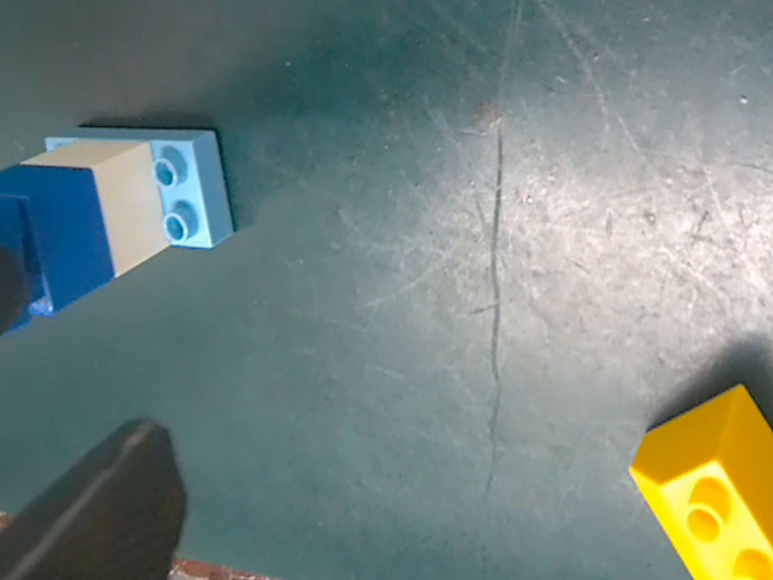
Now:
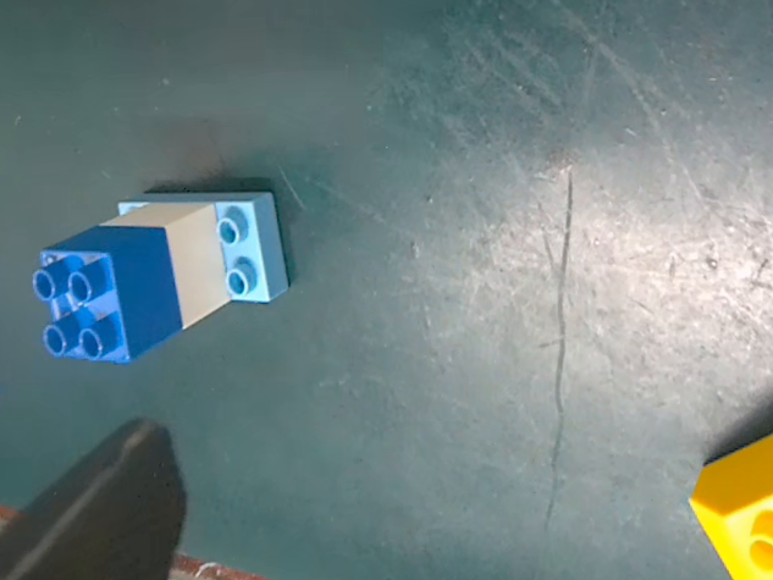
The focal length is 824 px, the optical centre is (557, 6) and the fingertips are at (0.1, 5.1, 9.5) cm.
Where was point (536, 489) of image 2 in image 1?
[474, 461]
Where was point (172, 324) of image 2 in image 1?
[103, 272]
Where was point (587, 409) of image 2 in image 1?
[525, 376]
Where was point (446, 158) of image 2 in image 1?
[369, 115]
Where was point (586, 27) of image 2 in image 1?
out of view
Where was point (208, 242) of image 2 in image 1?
[142, 184]
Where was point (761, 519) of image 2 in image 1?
[699, 487]
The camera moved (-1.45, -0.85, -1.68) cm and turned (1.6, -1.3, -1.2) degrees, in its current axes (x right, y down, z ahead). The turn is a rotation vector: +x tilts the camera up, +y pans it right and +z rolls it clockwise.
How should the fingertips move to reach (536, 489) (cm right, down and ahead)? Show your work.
Match in image 1: (474, 461)
Lens distortion: small
Corrected for the turn = (474, 461) rotated by (-1.6, 1.3, 1.2) degrees = (482, 489)
Disparity in x = 482 - 536 = -54 px
Pixels from centre = 482 - 557 = -75 px
Depth = (focal length * move right - pixels from centre * move ahead) / disparity = (824 * (-1.45) - (-75) * (-1.68)) / (-54) = (-1194.8 - 126) / (-54) = -1320.8 / (-54) = 24.5 cm
Right of the camera ~ -0.6 cm
Down from the camera ~ 13.5 cm
Offset = (right, down, depth) - fingertips = (-0.6, 13.5, 24.5) - (0.1, 5.1, 9.5) = (-0.7, 8.4, 15.0) cm
Between the fingers? no
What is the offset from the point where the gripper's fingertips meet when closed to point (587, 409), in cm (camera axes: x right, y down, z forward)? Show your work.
Match in image 1: (525, 376)
Lens distortion: small
Corrected for the turn = (525, 376) rotated by (-1.6, 1.3, 1.2) degrees = (535, 403)
Disparity in x = 535 - 587 = -52 px
Pixels from centre = 535 - 557 = -22 px
Depth = (focal length * move right - pixels from centre * move ahead) / disparity = (824 * (-1.45) - (-22) * (-1.68)) / (-52) = (-1194.8 - 36.96) / (-52) = -1231.76 / (-52) = 23.7 cm
Right of the camera ~ 0.9 cm
Down from the camera ~ 10.8 cm
Offset = (right, down, depth) - fingertips = (0.9, 10.8, 23.7) - (0.1, 5.1, 9.5) = (0.8, 5.7, 14.2) cm
Between the fingers? no
